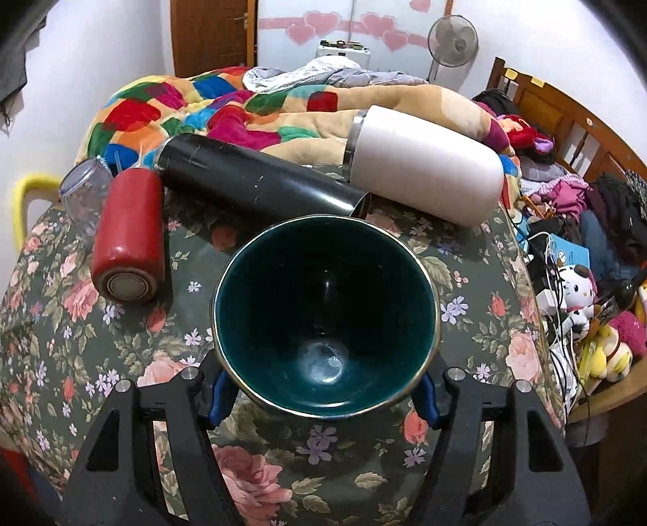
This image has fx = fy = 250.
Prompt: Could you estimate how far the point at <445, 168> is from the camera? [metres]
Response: About 0.171 metres.

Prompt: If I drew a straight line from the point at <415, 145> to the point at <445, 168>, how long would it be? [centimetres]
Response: About 3.0 centimetres.

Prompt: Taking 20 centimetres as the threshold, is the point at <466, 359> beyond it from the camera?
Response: No.

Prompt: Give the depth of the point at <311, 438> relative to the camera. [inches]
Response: About 4.7 inches.

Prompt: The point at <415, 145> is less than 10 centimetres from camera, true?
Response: No.

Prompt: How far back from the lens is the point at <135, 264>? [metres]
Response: About 0.123 metres.

